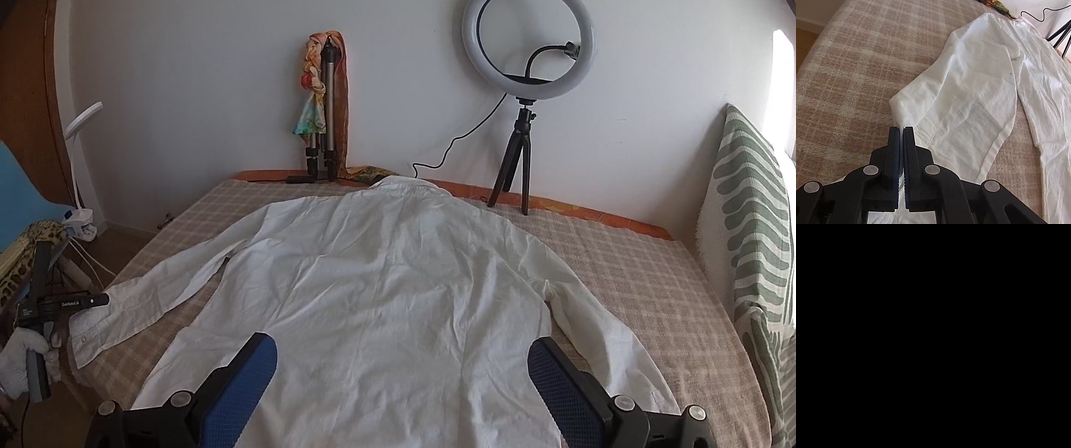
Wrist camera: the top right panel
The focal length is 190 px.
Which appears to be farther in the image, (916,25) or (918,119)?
(916,25)

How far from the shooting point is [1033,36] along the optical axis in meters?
0.486

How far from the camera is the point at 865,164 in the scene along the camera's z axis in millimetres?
134

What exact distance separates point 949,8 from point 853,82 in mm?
285

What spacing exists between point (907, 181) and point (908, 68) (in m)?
0.147

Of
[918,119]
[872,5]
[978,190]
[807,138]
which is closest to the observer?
[978,190]

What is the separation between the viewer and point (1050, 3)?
1.728 feet

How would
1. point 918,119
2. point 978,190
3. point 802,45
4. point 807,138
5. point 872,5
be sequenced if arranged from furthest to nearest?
point 802,45 → point 872,5 → point 918,119 → point 807,138 → point 978,190

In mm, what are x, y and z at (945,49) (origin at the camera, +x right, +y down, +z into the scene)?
(17, -82, 245)

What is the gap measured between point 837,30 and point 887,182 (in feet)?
0.630

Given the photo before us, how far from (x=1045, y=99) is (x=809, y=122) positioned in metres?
0.352

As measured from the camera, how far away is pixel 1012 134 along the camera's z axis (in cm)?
21.9

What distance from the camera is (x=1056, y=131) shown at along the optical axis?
26.7 centimetres

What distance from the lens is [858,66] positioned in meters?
0.176

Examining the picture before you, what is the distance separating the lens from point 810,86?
5.60 inches

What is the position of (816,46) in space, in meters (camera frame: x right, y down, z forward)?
(-0.124, -0.068, 0.166)

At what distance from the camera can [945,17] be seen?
1.027 feet

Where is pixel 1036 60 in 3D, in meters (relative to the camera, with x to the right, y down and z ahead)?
(0.250, -0.109, 0.393)

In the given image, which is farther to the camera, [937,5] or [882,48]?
[937,5]

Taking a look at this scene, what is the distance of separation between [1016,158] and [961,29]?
0.704 ft

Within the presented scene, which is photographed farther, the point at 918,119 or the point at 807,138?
the point at 918,119

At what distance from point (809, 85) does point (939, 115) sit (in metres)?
0.125

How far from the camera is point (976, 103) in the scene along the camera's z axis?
204 millimetres
